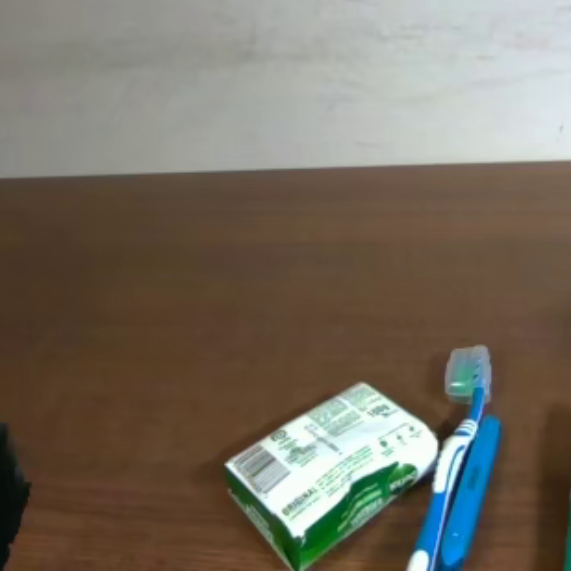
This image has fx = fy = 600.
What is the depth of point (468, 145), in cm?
60.8
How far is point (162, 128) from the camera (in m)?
0.642
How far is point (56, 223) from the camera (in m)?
0.581
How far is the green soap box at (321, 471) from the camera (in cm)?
27.3
